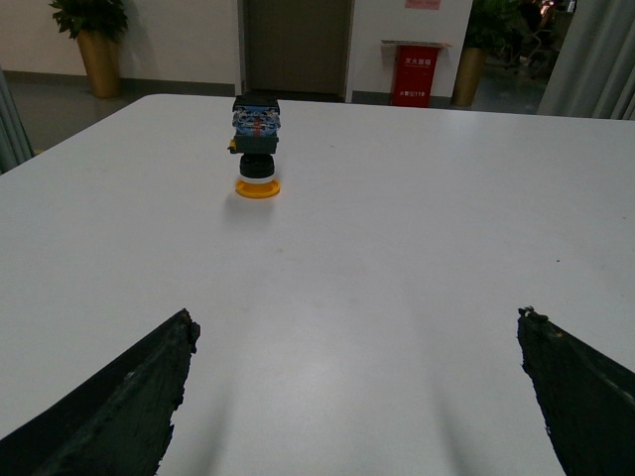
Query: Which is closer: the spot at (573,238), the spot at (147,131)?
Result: spot at (573,238)
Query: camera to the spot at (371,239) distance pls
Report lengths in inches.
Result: 11.9
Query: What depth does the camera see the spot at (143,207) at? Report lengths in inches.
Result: 13.0
